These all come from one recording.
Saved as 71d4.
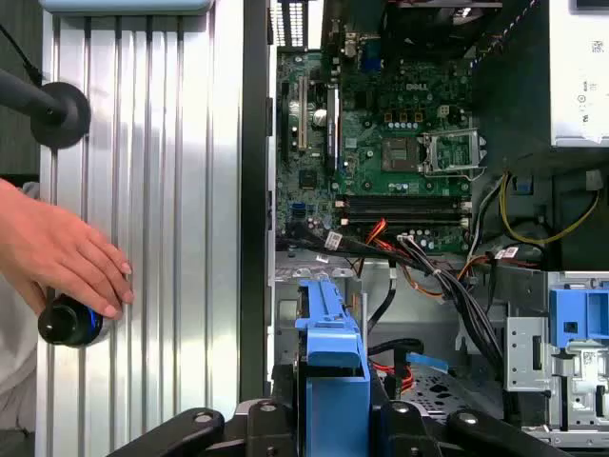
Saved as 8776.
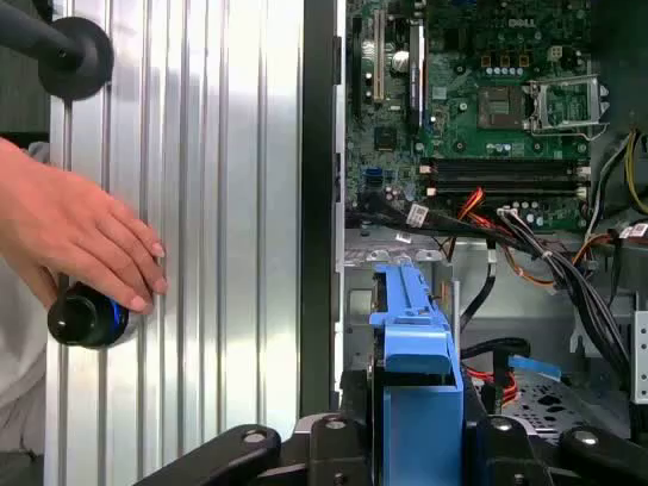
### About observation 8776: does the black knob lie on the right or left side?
left

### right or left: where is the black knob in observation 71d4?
left

